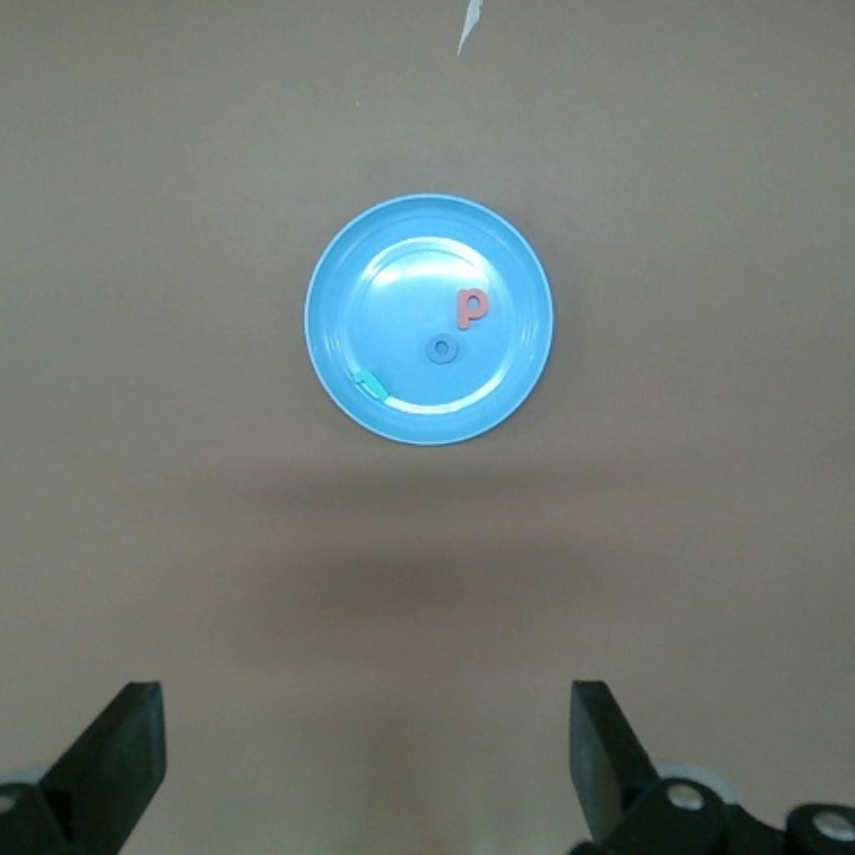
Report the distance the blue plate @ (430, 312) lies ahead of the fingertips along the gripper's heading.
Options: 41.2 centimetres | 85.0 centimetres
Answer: 41.2 centimetres
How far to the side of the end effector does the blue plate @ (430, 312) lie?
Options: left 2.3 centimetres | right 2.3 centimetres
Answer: right 2.3 centimetres
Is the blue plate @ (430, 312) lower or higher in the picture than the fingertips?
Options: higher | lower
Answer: higher
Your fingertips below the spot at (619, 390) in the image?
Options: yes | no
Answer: yes
